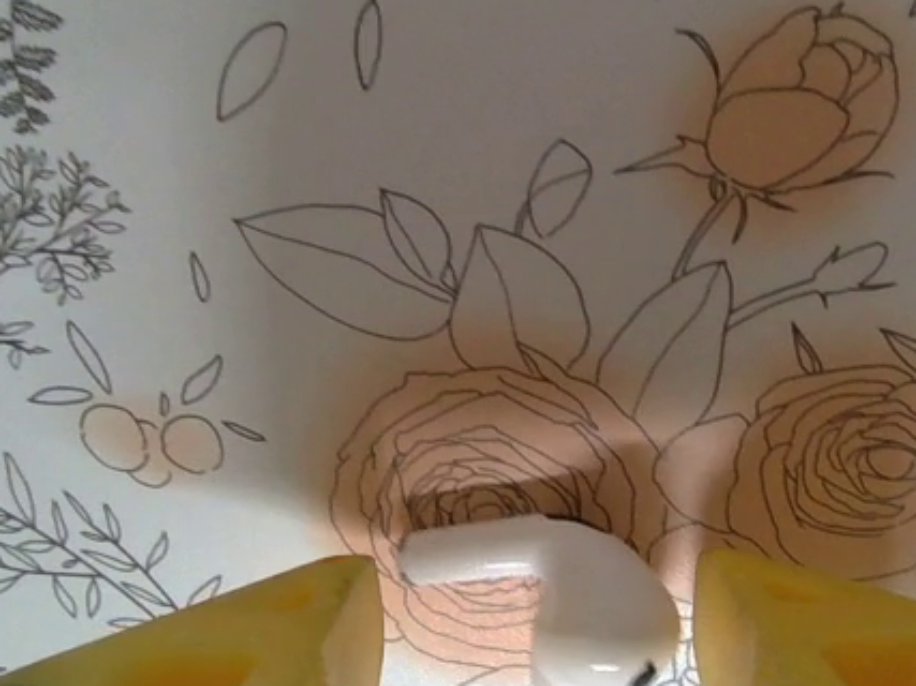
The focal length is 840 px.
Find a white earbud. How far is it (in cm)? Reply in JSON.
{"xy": [554, 599], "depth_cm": 8.8}
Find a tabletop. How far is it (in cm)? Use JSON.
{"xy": [479, 80], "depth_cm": 8.5}
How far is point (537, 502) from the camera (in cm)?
9.7
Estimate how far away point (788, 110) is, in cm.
8.1
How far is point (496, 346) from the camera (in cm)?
9.3
